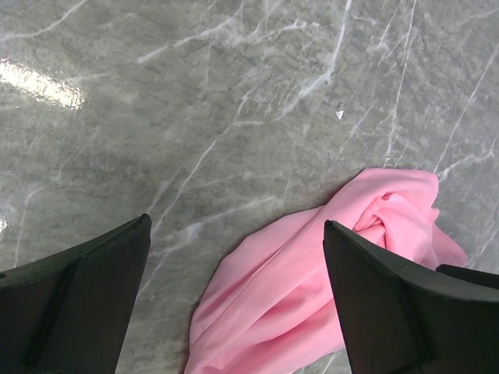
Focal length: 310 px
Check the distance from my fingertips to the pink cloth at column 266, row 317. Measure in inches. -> 5.4 in
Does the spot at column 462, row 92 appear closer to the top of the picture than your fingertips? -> yes
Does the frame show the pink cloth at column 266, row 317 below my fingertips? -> yes
